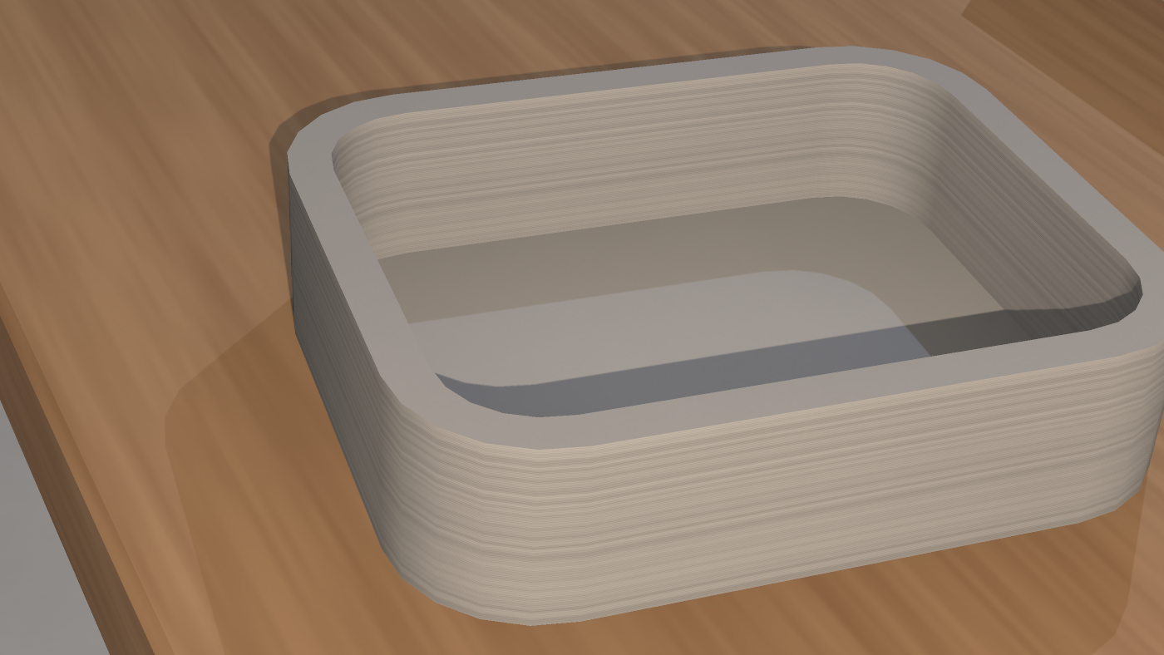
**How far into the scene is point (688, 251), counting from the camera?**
36.1cm

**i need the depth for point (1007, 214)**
34.5cm

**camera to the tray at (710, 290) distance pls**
35.1cm

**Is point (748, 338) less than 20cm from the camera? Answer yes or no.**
no

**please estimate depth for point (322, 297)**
31.0cm

